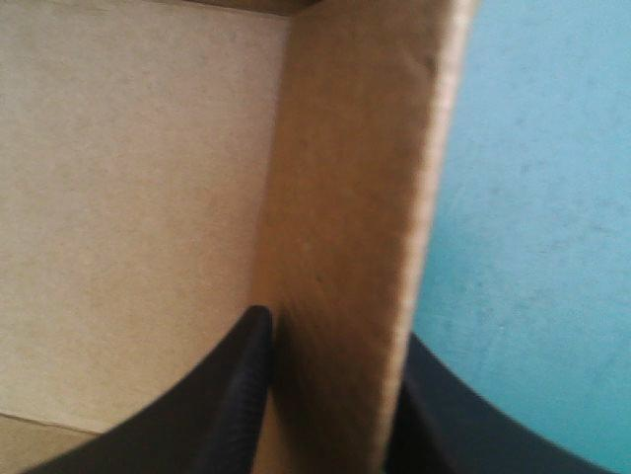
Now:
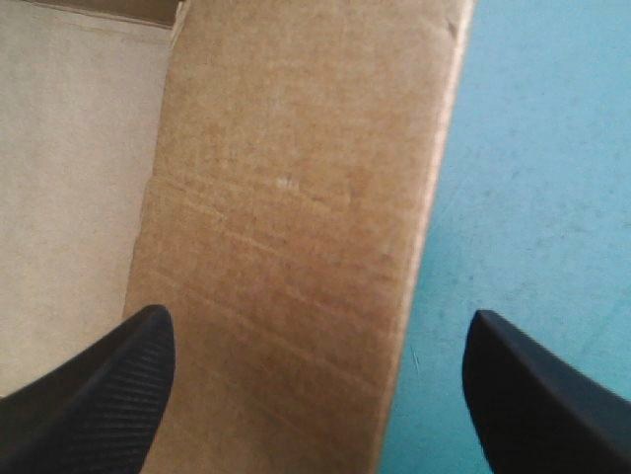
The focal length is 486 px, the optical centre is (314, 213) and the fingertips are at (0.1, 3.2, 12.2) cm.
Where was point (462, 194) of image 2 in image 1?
[466, 192]
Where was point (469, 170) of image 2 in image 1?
[473, 165]
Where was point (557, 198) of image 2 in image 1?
[574, 194]
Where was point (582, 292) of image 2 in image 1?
[605, 299]
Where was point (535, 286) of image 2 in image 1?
[552, 293]
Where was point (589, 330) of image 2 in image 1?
[614, 340]
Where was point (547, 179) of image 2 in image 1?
[562, 172]
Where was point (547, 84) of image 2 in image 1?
[558, 63]
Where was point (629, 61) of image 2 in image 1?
out of view
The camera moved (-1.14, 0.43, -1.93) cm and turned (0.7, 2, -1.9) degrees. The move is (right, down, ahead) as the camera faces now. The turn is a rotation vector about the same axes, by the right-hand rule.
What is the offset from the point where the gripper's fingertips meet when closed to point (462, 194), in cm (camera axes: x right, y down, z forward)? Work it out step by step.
Same point in image 1: (466, 192)
Lens distortion: small
Corrected for the turn = (466, 192) rotated by (-0.7, -2, 1.9) degrees = (448, 203)
Parallax in x = 448 - 462 = -14 px
Pixels from centre = 448 - 314 = 134 px
Depth = (focal length * move right - pixels from centre * move ahead) / parallax = (486 * (-1.14) - 134 * (-1.93)) / (-14) = (-554.04 - (-258.62)) / (-14) = -295.42 / (-14) = 21.1 cm
Right of the camera = (x - centre x) * depth / focal length = (462 - 314) * 21.1 / 486 = 6.4 cm
Down from the camera = (y - centre y) * depth / focal length = (194 - 213) * 21.1 / 486 = -0.8 cm
From the fingertips = (right, down, depth) - fingertips = (6.4, -0.8, 21.1) - (0.1, 3.2, 12.2) = (6.3, -4.0, 8.9) cm
Between the fingers? no
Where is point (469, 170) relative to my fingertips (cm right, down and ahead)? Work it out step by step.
Same point in image 1: (473, 165)
Lens distortion: small
Corrected for the turn = (473, 165) rotated by (-0.7, -2, 1.9) degrees = (456, 176)
Parallax in x = 456 - 469 = -13 px
Pixels from centre = 456 - 314 = 142 px
Depth = (focal length * move right - pixels from centre * move ahead) / parallax = (486 * (-1.14) - 142 * (-1.93)) / (-13) = (-554.04 - (-274.06)) / (-13) = -279.98 / (-13) = 21.5 cm
Right of the camera = (x - centre x) * depth / focal length = (469 - 314) * 21.5 / 486 = 6.9 cm
Down from the camera = (y - centre y) * depth / focal length = (170 - 213) * 21.5 / 486 = -1.9 cm
From the fingertips = (right, down, depth) - fingertips = (6.9, -1.9, 21.5) - (0.1, 3.2, 12.2) = (6.8, -5.1, 9.3) cm
Between the fingers? no
